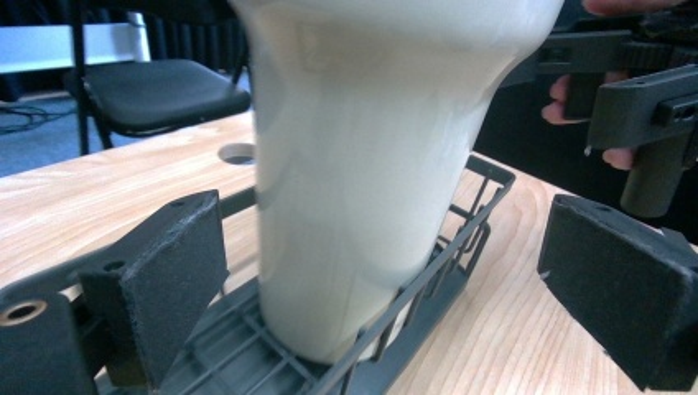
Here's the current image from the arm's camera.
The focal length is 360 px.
depth to the tumbler @ (371, 173) (m): 0.119
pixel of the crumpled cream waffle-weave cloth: crumpled cream waffle-weave cloth not visible
